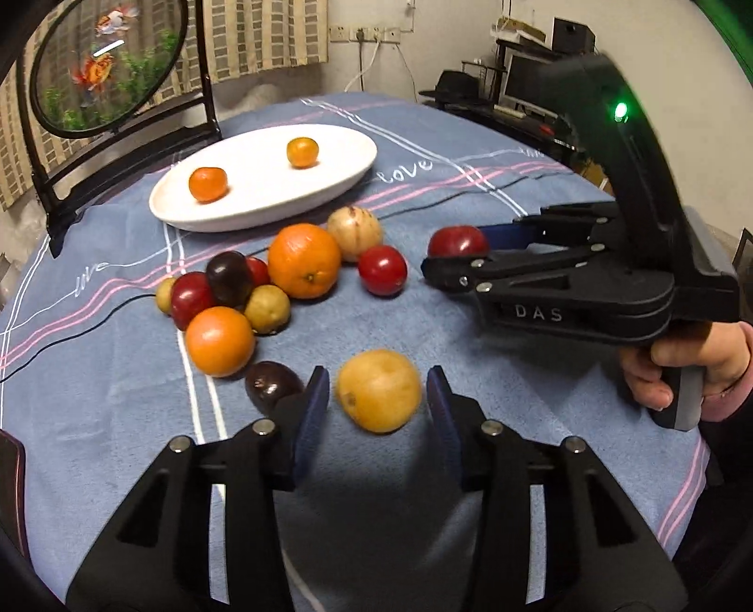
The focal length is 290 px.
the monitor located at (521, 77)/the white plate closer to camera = white plate
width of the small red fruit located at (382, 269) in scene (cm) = 2.9
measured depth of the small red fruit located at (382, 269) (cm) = 17.0
